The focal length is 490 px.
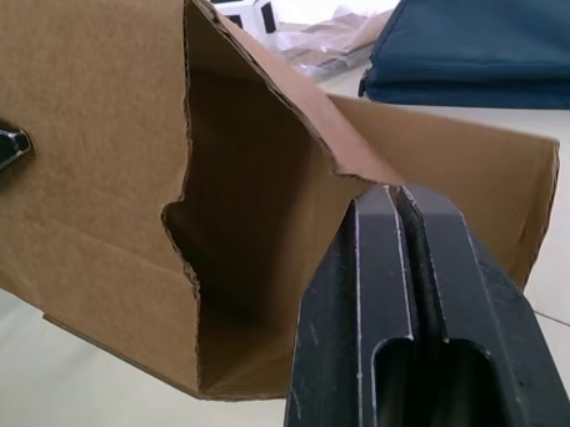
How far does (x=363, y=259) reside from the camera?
2.64 inches

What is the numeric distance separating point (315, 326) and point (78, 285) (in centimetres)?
10.6

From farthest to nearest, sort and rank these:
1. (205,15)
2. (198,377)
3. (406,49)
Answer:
(406,49) > (198,377) > (205,15)

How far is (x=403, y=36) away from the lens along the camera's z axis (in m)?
0.529

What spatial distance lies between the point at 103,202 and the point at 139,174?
0.058 feet

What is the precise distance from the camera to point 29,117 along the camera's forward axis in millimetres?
131

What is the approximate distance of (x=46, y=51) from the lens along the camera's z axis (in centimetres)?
11.9

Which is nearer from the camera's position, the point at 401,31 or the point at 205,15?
the point at 205,15

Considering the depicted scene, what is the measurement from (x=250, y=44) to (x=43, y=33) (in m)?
0.049

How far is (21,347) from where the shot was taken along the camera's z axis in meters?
0.359

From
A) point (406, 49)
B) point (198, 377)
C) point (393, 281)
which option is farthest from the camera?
point (406, 49)

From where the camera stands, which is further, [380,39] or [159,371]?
[380,39]

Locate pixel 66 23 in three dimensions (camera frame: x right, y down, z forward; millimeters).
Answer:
(-49, -43, 112)

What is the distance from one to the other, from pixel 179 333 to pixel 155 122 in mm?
56

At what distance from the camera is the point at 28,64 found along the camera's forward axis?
0.124 m

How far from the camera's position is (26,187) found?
14.4cm

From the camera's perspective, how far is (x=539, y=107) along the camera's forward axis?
0.452 m

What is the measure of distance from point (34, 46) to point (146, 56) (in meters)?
0.037

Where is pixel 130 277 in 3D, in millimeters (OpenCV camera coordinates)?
(-40, 17, 133)

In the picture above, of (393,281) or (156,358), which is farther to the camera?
(156,358)

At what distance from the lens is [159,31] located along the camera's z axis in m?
0.097

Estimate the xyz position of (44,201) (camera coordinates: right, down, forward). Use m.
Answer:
(-0.067, -0.004, 0.142)

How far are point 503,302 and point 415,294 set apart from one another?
0.011 metres
